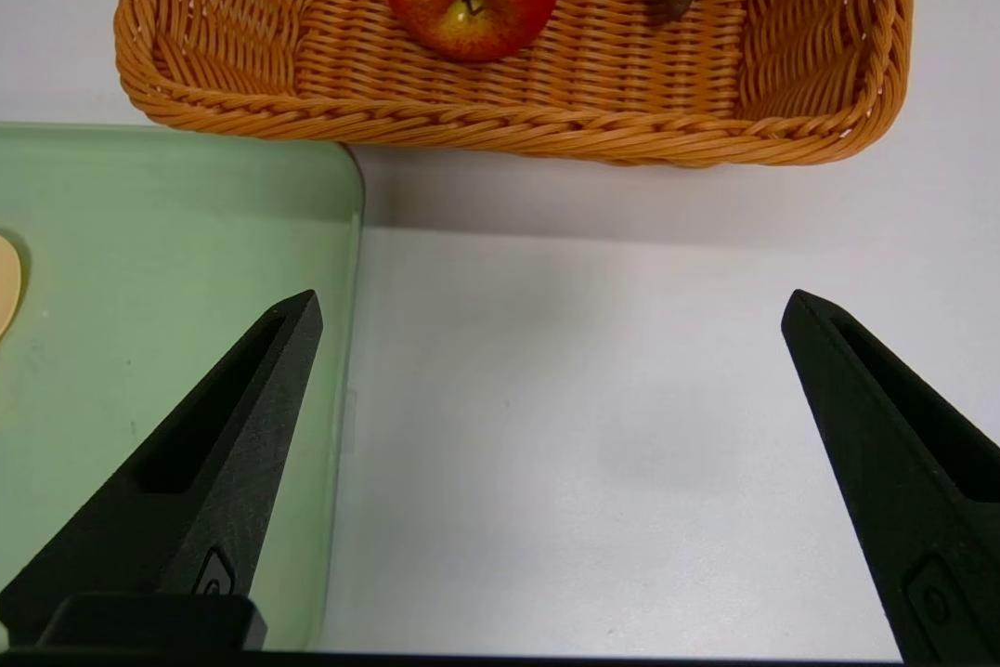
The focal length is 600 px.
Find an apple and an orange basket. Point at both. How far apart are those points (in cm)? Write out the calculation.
Apple: pixel (474, 29), depth ≈ 26.6 cm
Orange basket: pixel (763, 83), depth ≈ 27.4 cm
Offset across the image ≈ 13.3 cm
Depth offset = 27.4 - 26.6 = 0.8 cm
Distance = sqrt(offset across the image^2 + depth offset^2) = sqrt(13.3^2 + 0.8^2) = 13.3 cm
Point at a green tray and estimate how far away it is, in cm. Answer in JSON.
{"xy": [173, 228], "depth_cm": 31.4}
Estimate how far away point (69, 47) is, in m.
0.336
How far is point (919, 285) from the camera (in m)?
0.286
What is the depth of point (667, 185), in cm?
30.2
